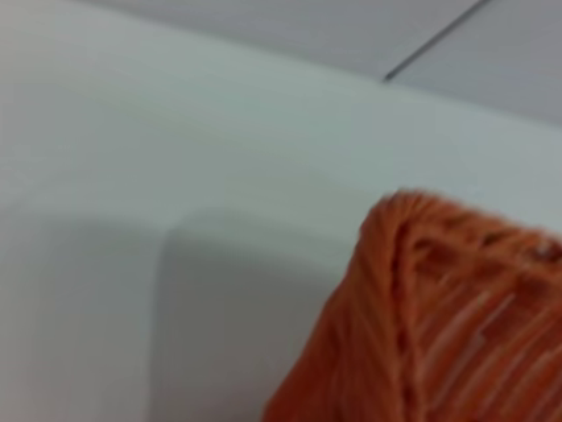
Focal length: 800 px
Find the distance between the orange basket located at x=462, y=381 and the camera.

Maybe 30.2 cm.

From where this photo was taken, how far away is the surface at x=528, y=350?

It's 30.0 cm away.

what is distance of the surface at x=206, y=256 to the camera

Around 29.3 cm.

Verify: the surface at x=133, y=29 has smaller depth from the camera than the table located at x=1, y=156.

no

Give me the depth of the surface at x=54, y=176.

It's about 26.8 cm away.

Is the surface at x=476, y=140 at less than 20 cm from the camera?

no

